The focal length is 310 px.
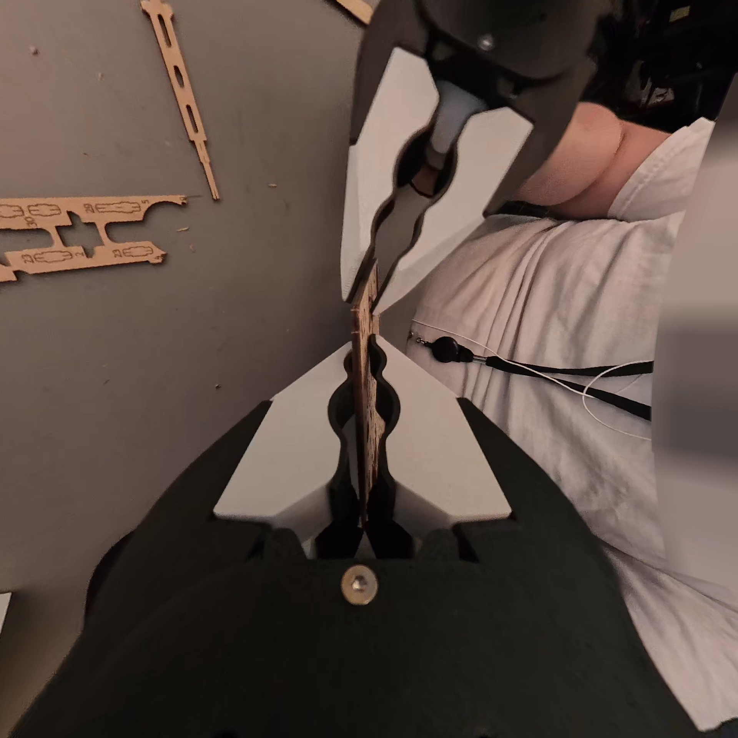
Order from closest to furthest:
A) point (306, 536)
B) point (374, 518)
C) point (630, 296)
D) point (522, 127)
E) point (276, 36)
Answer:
point (306, 536)
point (374, 518)
point (522, 127)
point (276, 36)
point (630, 296)

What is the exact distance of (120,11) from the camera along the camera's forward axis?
12.9 cm

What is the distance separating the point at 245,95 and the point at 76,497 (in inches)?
9.28

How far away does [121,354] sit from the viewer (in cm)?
16.4

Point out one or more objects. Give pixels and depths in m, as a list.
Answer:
- grey table (140, 419): 0.178 m
- thin laser-cut wooden sheet (366, 399): 0.118 m
- slotted wooden strip (180, 92): 0.146 m
- frame offcut (79, 231): 0.141 m

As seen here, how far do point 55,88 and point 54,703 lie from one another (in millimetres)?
197

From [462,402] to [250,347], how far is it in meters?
0.156

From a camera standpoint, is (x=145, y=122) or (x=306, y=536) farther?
(x=145, y=122)

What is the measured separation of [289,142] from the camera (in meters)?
0.183

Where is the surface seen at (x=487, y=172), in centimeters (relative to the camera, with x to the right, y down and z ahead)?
(5.1, -8.4, 13.2)

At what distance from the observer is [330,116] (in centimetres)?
19.2

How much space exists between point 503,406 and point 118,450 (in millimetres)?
353

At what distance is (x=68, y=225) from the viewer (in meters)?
0.137

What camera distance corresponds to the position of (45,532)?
167mm

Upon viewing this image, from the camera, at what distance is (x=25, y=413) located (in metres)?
0.148

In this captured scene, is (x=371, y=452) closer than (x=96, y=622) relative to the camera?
No

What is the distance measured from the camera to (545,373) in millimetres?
331

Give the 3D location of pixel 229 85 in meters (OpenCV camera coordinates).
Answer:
(-0.071, -0.144, 0.158)
